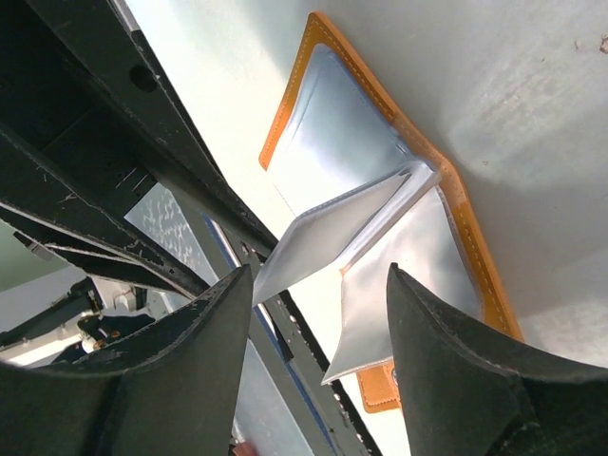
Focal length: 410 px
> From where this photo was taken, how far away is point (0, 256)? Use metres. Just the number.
1.669
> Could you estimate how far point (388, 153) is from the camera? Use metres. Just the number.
0.156
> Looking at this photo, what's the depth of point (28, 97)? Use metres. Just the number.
0.141
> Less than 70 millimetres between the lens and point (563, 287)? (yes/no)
No
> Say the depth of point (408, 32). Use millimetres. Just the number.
139
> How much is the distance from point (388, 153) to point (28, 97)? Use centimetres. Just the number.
12.7
